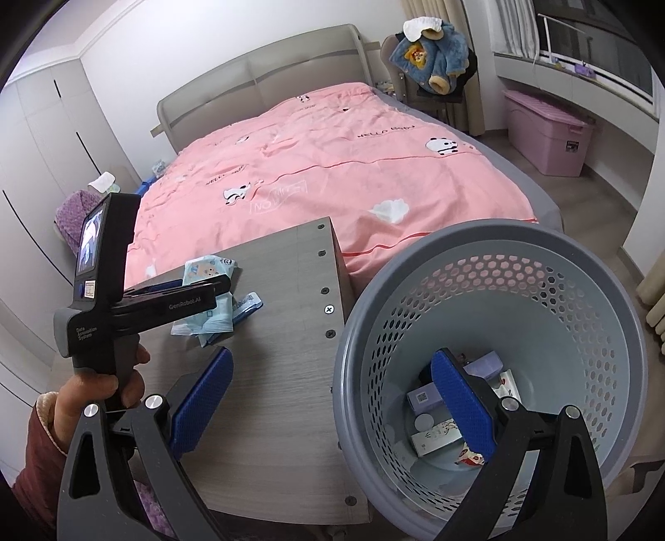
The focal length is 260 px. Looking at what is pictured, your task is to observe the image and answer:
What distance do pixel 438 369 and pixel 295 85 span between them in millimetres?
2229

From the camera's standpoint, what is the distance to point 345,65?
5.021ft

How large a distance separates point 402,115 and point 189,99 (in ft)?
6.238

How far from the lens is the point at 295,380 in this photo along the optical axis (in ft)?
0.617

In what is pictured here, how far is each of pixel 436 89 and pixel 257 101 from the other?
4.705 feet

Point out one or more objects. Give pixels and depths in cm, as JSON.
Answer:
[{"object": "grey perforated plastic waste basket", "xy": [491, 333], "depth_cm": 29.3}]

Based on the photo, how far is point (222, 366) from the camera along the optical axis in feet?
0.324

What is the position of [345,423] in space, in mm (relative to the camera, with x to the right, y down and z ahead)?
(7, 87, 137)

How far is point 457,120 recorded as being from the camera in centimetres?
153.3

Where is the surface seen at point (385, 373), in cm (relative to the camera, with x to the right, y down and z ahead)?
(5.0, 9.1, 23.0)

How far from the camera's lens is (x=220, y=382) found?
0.096 m

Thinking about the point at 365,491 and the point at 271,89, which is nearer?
the point at 365,491

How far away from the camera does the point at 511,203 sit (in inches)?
15.07

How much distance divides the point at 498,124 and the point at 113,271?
2428 millimetres

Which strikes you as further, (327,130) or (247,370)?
(327,130)

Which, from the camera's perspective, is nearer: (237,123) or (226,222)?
(226,222)

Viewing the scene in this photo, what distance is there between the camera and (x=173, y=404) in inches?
2.58

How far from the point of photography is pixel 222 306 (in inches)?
9.20
